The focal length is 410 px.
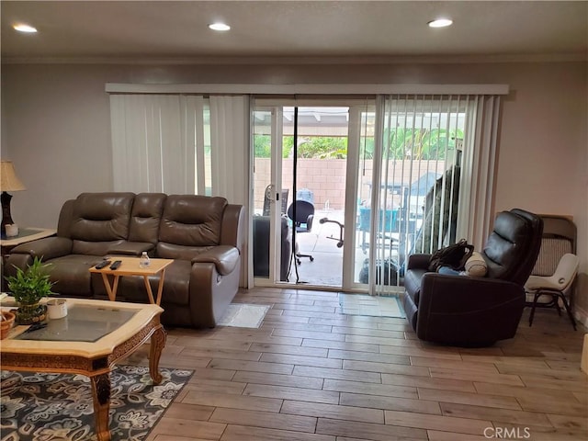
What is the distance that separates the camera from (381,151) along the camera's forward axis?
395cm

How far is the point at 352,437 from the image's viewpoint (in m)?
2.03

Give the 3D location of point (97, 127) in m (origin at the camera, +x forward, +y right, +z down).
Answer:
(4.37, -2.11, -1.00)

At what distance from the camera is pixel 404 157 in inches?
154

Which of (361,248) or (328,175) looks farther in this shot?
(328,175)

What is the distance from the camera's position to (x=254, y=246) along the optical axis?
4.47 metres

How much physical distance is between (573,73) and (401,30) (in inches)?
72.5

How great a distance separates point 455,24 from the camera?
291 centimetres

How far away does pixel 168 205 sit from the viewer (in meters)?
3.87

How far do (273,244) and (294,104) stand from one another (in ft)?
4.89

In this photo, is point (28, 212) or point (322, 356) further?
point (28, 212)

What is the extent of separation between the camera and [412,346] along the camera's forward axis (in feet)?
10.1

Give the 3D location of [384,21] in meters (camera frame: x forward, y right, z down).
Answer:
(2.88, 0.64, -1.41)

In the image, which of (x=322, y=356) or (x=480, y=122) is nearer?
(x=322, y=356)

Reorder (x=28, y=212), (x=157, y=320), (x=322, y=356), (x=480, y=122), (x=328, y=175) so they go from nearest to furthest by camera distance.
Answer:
(x=157, y=320), (x=322, y=356), (x=480, y=122), (x=28, y=212), (x=328, y=175)

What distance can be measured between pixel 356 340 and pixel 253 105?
2.48 metres

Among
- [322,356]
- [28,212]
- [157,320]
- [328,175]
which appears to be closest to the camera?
[157,320]

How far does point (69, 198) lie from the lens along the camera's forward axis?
14.9ft

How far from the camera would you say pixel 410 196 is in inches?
157

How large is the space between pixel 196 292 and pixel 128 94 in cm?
234

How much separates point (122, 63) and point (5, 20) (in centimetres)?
122

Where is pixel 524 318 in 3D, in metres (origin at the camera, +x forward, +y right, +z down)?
(3.67, 2.08, 0.88)

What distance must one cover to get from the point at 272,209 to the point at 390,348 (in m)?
1.95
